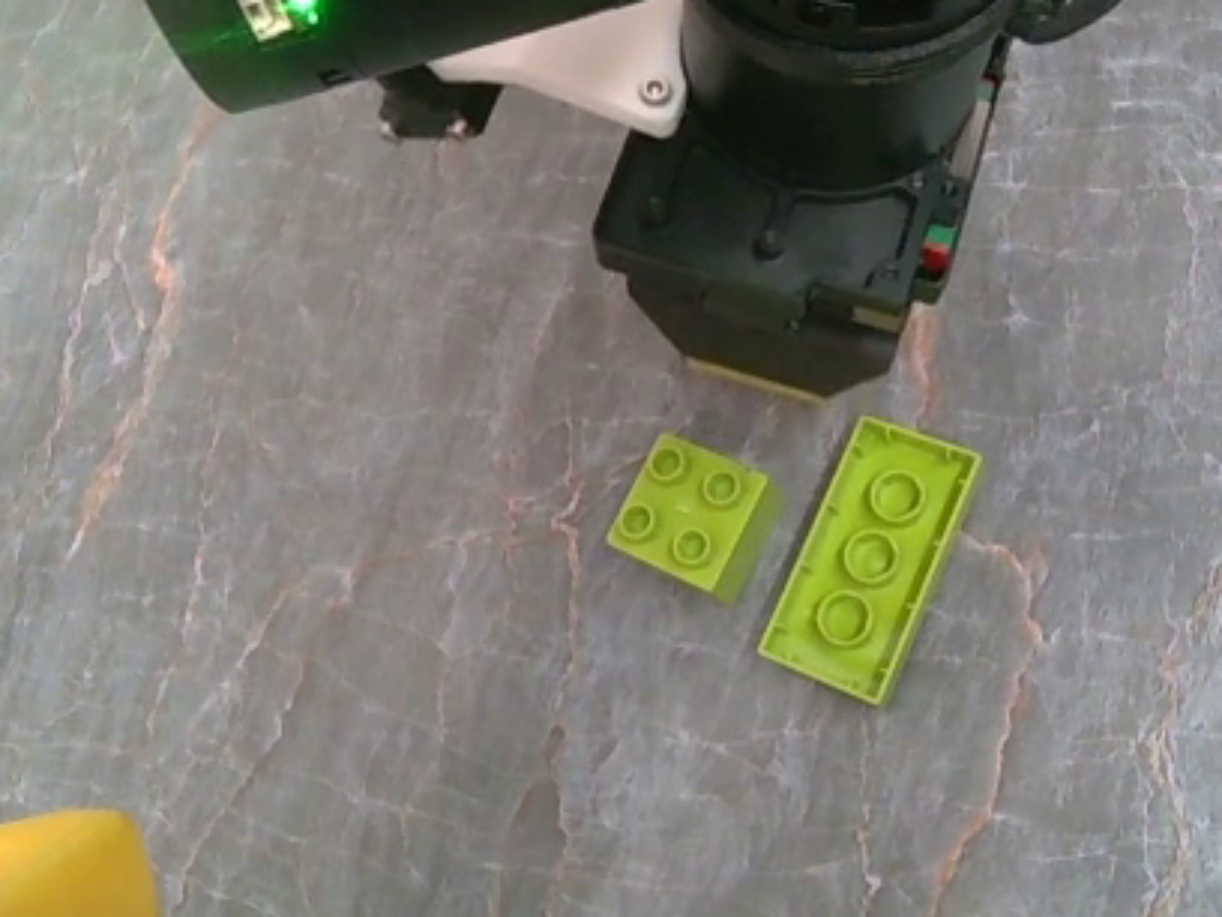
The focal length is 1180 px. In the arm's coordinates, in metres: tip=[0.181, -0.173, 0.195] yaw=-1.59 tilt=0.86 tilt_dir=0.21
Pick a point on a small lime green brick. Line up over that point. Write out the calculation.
Small lime green brick: at (702, 510)
Where the gripper would land: (958, 887)
Error right in the image: about -0.054 m
Error up in the image: about 0.087 m
Image right, in the arm's axes = (cos(yaw), sin(yaw)) = (cos(-1.59), sin(-1.59)) = (-0.019, -1.000)
Image up, in the arm's axes = (-sin(yaw), cos(yaw)) = (1.000, -0.019)
Move = error right * image right + error up * image up = -0.054 * (-0.019, -1.000) + 0.087 * (1.000, -0.019) = (0.088, 0.052) m
Goal = tip + move = (0.181, -0.173) + (0.088, 0.052) = (0.269, -0.121) m
Distance to move = sqrt(0.088^2 + 0.052^2) = 0.102 m
Lined up before moving (within 0.02 m)? 0.102 >= 0.02, so no
